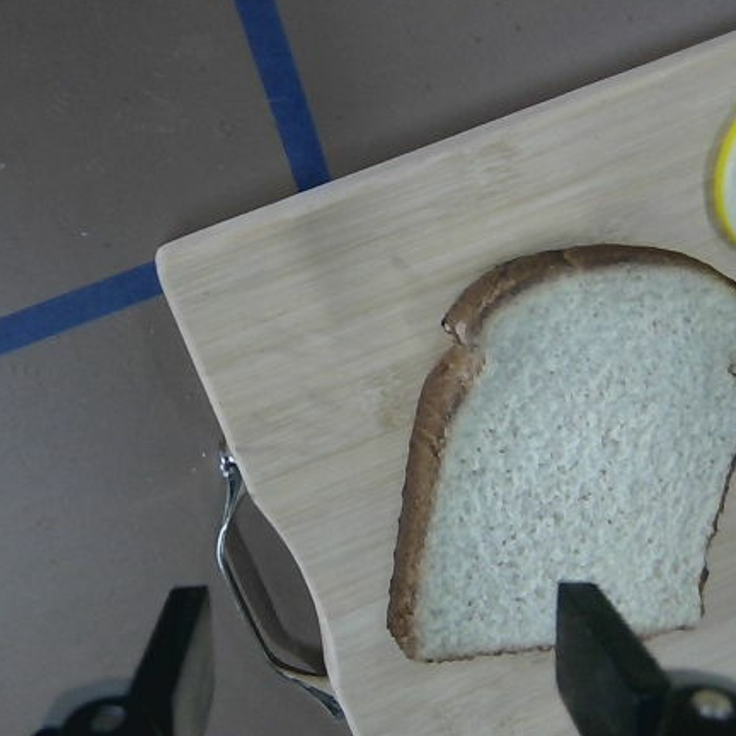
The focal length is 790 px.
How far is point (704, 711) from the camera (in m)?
0.105
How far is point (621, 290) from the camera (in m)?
0.219
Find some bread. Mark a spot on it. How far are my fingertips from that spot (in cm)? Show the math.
Where the fingertips would meet: at (380, 619), depth ≈ 16.0 cm
Bread: at (585, 406), depth ≈ 23.1 cm
Forward = object depth − fingertip depth = 23.1 − 16.0 = 7.1 cm
Right of the fingertips ≈ 6.5 cm
Down from the fingertips ≈ -3.7 cm
Straight-line distance = √(forward² + right² + down²) = √(7.1² + 6.5² + (-3.7)²) = 10.3 cm
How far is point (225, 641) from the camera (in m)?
0.268
